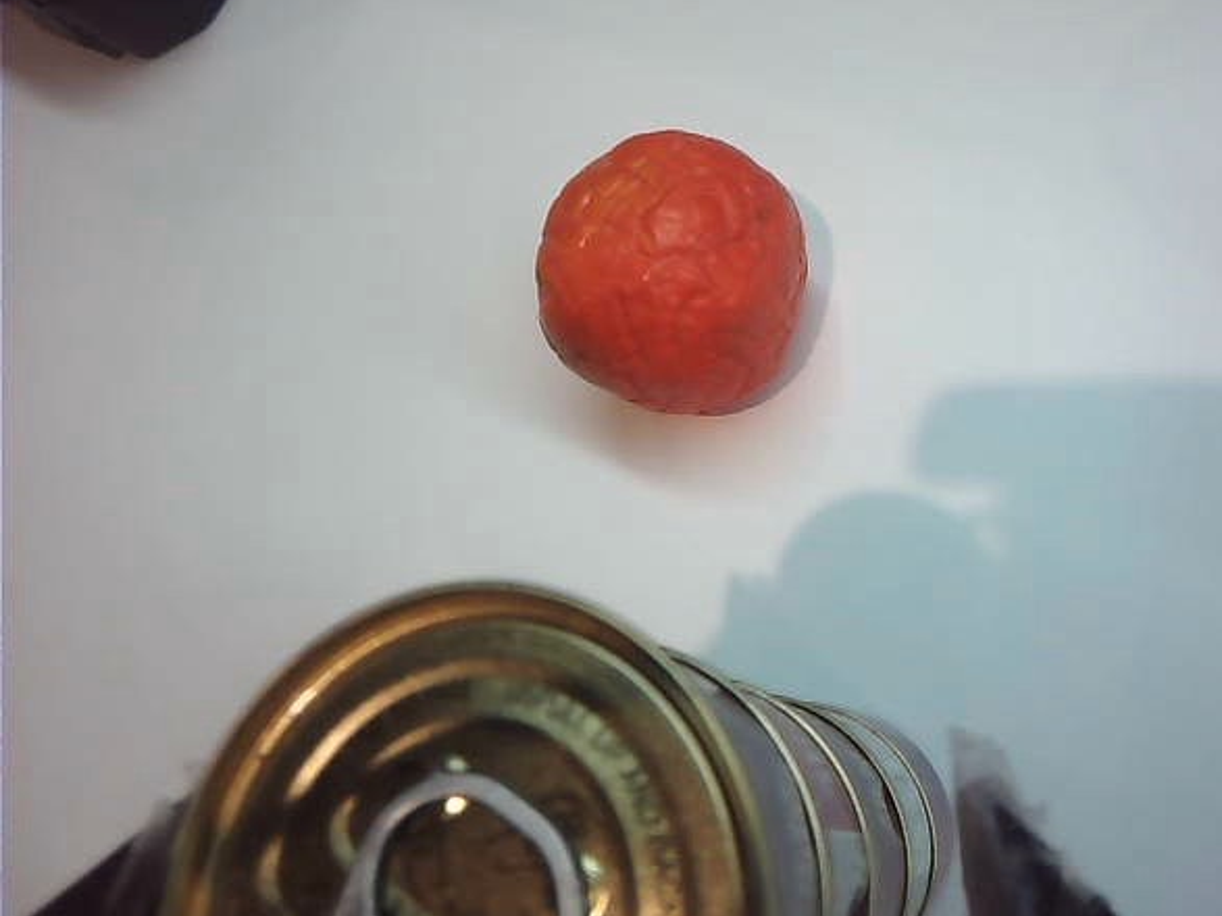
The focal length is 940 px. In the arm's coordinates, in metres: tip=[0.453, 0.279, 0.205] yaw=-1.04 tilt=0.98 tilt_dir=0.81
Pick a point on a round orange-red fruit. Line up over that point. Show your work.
Round orange-red fruit: pixel (671, 271)
Where the gripper would land: (589, 798)
Error right in the picture ≈ -0.030 m (as if seen from straight overhead; perspective puts the point's pixel right of the landing spot)
Error up in the picture ≈ 0.116 m
Picture right, in the arm's axes = (cos(yaw), sin(yaw)) = (cos(-1.04), sin(-1.04)) = (0.506, -0.862)
Picture up, in the arm's axes = (-sin(yaw), cos(yaw)) = (0.862, 0.506)
Move = error right × picture right + error up × picture up = -0.030 × (0.506, -0.862) + 0.116 × (0.862, 0.506) = (0.085, 0.085) m
New position = tip + move = (0.453, 0.279) + (0.085, 0.085) = (0.538, 0.364) m
Length of the move = √(0.085² + 0.085²) = 0.120 m
Already lined up (within 0.02 m)? 0.120 ≥ 0.02, so no
